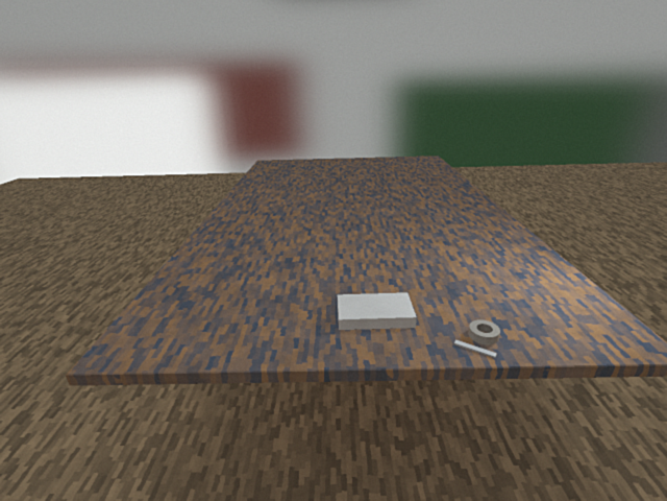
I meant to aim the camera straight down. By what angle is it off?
65 degrees
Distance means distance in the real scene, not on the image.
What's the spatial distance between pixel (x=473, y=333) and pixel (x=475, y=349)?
3.7cm
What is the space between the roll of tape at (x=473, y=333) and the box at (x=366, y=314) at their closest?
10.9cm
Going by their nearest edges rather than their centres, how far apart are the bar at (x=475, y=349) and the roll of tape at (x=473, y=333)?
1.9cm
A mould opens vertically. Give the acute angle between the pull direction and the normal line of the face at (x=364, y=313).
2 degrees
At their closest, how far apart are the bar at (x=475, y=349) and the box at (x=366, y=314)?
8.8cm
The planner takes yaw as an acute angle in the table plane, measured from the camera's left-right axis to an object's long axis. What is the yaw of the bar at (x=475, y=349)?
33 degrees
